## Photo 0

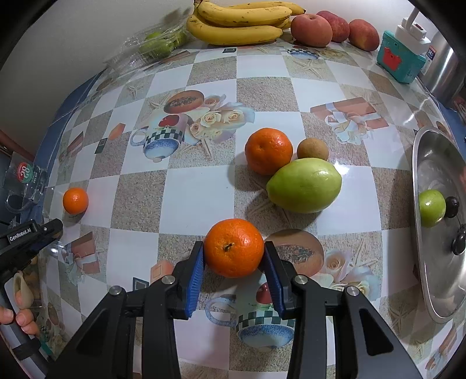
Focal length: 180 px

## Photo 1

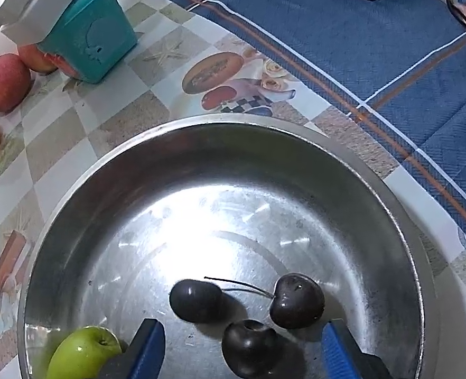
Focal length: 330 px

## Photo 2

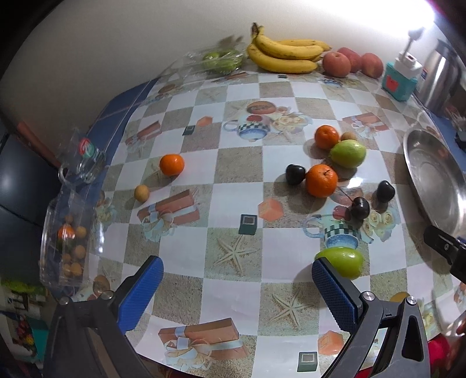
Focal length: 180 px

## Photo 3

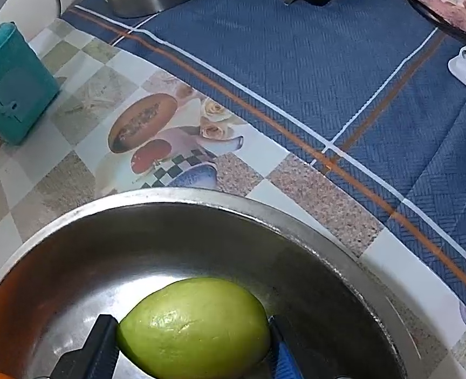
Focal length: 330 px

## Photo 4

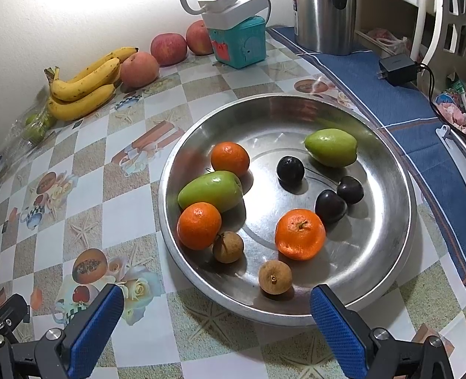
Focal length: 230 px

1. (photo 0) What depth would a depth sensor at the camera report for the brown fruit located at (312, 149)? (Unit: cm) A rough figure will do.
12 centimeters
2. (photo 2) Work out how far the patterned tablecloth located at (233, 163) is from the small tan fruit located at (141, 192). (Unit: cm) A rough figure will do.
14 centimeters
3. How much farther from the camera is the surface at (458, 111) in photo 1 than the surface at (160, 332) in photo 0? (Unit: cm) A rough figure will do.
14 centimeters
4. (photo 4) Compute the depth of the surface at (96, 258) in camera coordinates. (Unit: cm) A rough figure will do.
20 centimeters
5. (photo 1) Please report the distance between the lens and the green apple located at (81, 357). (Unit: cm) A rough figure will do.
14 centimeters
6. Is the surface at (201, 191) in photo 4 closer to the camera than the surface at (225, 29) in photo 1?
yes
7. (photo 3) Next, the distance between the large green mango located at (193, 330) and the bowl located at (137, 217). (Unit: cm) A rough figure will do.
7 centimeters
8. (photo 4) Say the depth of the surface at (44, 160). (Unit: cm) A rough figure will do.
32 centimeters
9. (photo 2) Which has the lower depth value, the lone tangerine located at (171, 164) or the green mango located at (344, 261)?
the green mango
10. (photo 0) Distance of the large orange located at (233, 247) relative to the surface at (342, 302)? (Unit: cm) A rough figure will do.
7 centimeters
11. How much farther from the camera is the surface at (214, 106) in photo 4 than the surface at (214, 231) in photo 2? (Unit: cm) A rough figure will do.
9 centimeters
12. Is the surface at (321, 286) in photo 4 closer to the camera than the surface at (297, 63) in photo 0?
yes
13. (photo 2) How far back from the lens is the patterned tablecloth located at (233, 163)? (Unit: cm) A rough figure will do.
25 centimeters
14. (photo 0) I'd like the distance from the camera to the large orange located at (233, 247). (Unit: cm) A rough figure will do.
10 centimeters
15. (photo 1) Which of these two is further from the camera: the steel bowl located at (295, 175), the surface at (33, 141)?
the surface at (33, 141)
